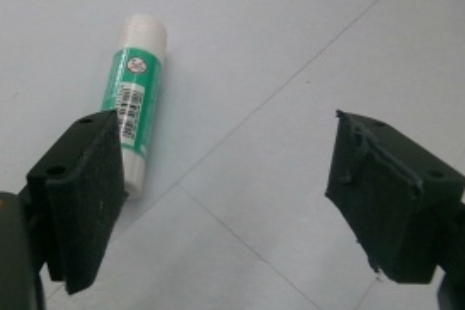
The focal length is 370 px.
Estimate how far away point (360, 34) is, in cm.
22.2
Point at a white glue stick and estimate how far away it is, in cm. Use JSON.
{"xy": [132, 92], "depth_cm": 16.8}
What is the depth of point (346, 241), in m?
0.161
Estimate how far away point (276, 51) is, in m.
0.214
